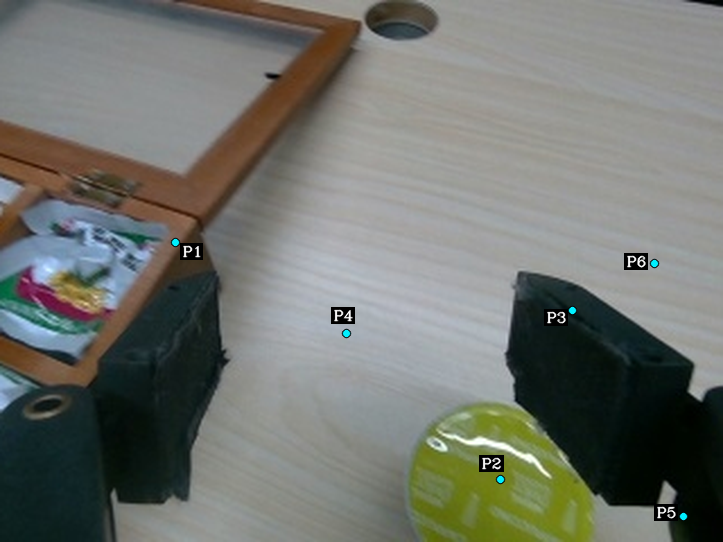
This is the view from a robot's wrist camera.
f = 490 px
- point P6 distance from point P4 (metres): 0.145
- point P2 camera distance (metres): 0.144
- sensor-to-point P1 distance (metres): 0.163
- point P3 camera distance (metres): 0.075
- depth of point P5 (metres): 0.065
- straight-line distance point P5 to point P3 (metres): 0.029
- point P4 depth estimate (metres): 0.208
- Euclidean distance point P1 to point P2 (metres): 0.126
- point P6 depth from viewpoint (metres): 0.234
